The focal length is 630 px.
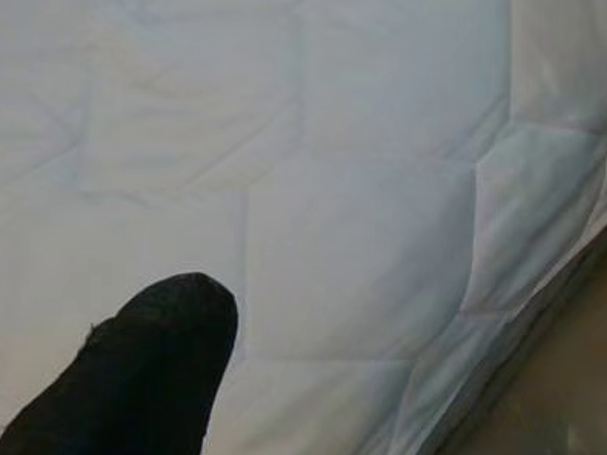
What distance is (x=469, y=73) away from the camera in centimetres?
32.8

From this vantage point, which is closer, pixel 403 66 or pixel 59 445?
pixel 59 445

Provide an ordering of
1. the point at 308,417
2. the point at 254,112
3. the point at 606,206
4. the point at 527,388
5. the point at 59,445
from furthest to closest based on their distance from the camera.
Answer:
the point at 527,388 → the point at 606,206 → the point at 254,112 → the point at 308,417 → the point at 59,445

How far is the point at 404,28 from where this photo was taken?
337 millimetres

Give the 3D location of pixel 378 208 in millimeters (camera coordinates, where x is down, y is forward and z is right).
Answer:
(-9, 313, 38)

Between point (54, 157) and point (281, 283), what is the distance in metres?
0.14

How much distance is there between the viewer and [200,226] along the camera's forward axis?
12.51 inches

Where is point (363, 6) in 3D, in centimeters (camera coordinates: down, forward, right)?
(-11.9, 34.5, 3.3)

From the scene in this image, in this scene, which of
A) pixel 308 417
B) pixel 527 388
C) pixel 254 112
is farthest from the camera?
pixel 527 388

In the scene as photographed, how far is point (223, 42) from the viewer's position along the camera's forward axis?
354mm

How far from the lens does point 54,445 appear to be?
0.206 feet

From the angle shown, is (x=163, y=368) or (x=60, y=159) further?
(x=60, y=159)

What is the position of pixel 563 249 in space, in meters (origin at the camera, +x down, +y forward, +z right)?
(0.014, 0.369, 0.159)

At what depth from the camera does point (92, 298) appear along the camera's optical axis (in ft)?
1.03

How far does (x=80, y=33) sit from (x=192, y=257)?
0.16 metres

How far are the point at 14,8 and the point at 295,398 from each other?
0.29m

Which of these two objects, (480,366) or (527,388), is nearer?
(480,366)

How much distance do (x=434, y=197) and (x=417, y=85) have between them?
0.199 ft

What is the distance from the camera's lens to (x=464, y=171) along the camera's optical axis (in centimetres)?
32.0

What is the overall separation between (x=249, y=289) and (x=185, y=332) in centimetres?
22.1

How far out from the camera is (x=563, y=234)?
0.36m

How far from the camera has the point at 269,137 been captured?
32.8 centimetres

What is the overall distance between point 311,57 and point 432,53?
0.07 m
